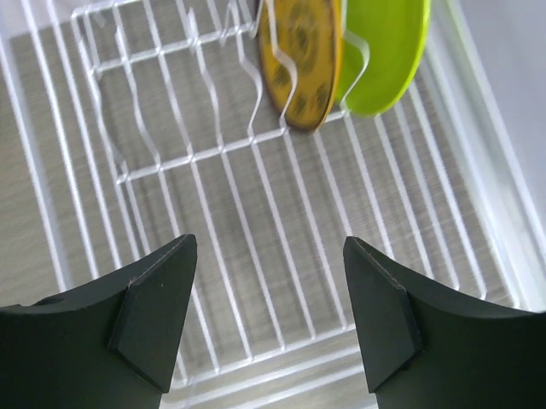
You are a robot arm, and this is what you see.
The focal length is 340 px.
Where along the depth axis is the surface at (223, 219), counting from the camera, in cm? 32.9 centimetres
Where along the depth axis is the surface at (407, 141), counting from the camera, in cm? 34.2 centimetres
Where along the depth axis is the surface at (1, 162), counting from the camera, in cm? 32.8 centimetres
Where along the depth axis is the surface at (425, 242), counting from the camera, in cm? 33.3 centimetres
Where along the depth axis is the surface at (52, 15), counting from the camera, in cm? 33.3 centimetres
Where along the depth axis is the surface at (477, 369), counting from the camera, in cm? 5.7 centimetres
